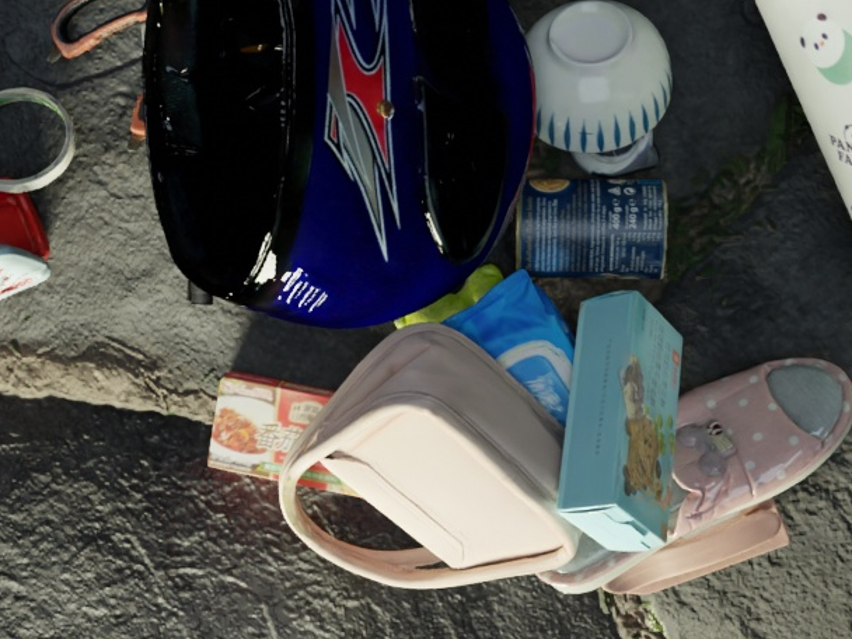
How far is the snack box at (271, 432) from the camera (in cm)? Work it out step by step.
Edges: (208, 463), (353, 491)
True span across the line of sight ≈ 11.7 cm
Apparent span = sqrt((353 - 208)^2 + (491 - 463)^2) = 148 px
Focal length ≈ 1290 px
Distance from the camera = focal length * true span / apparent span = 1290 * 11.7 / 148 = 102.0 cm
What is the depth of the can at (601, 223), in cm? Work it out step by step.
Edges: (516, 226), (667, 229)
True span across the line of sight ≈ 11.2 cm
Apparent span = sqrt((667 - 516)^2 + (229 - 226)^2) = 151 px
Distance from the camera = focal length * true span / apparent span = 1290 * 11.2 / 151 = 95.7 cm
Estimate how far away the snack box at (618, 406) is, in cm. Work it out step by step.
Edges: (640, 293), (612, 551)
True span across the line of sight ≈ 18.7 cm
Apparent span = sqrt((640 - 612)^2 + (551 - 293)^2) = 260 px
Distance from the camera = focal length * true span / apparent span = 1290 * 18.7 / 260 = 92.8 cm
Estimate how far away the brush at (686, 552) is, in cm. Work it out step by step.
Edges: (608, 591), (781, 517)
True span across the line of sight ≈ 14.4 cm
Apparent span = sqrt((781 - 608)^2 + (591 - 517)^2) = 188 px
Distance from the camera = focal length * true span / apparent span = 1290 * 14.4 / 188 = 98.8 cm
